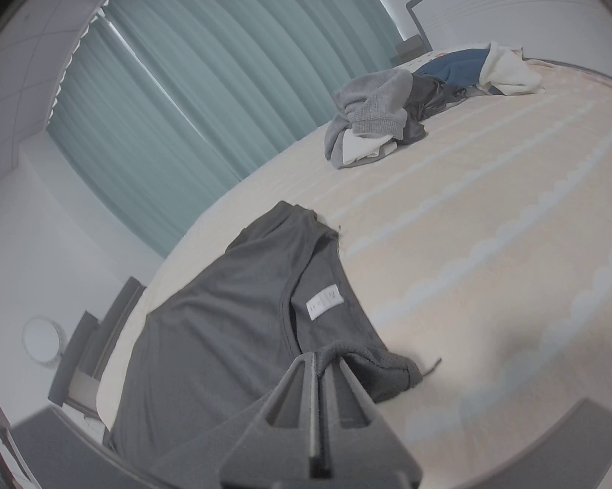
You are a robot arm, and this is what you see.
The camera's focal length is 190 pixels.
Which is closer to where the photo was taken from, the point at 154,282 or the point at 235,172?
The point at 154,282.

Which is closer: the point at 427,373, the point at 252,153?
The point at 427,373.

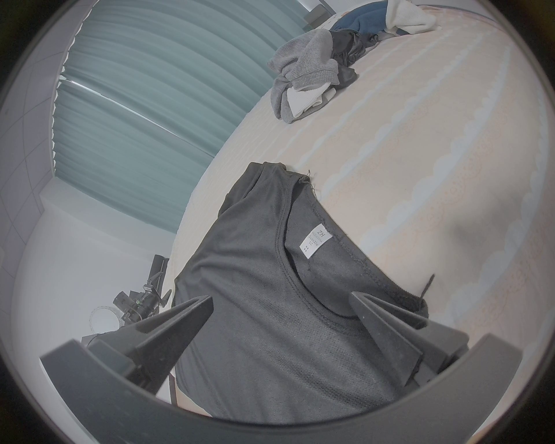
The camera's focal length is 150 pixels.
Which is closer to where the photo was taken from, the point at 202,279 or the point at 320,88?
The point at 320,88.

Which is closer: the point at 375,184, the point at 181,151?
The point at 375,184.

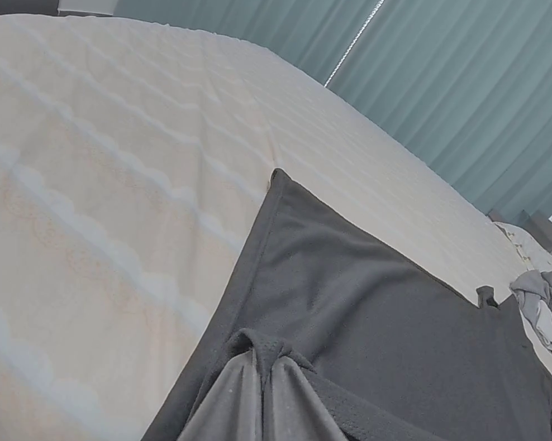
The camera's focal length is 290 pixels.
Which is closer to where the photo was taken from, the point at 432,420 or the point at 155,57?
The point at 432,420.

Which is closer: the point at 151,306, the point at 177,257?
The point at 151,306.

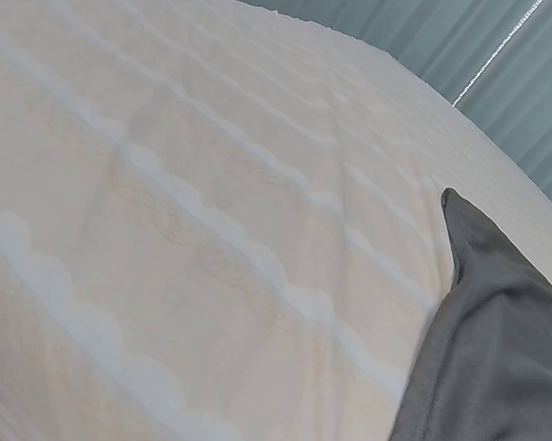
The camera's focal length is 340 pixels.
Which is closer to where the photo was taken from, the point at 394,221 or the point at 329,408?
The point at 329,408.

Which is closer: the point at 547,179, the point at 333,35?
The point at 333,35.

